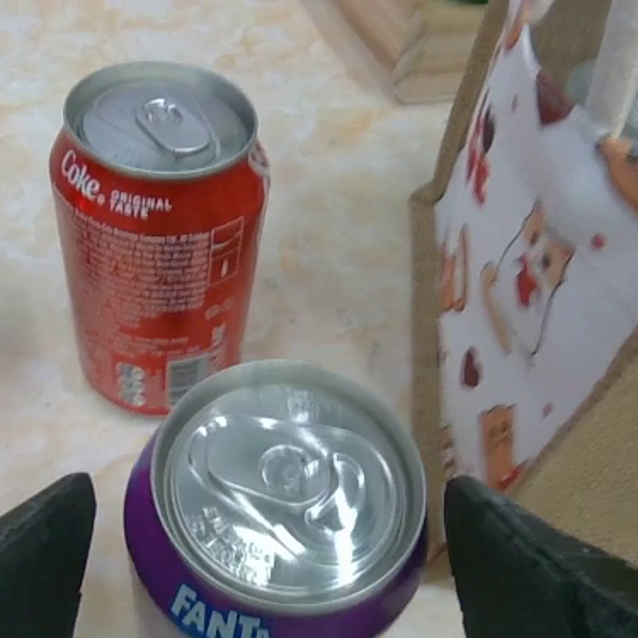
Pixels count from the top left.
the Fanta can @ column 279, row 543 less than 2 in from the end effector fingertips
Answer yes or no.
yes
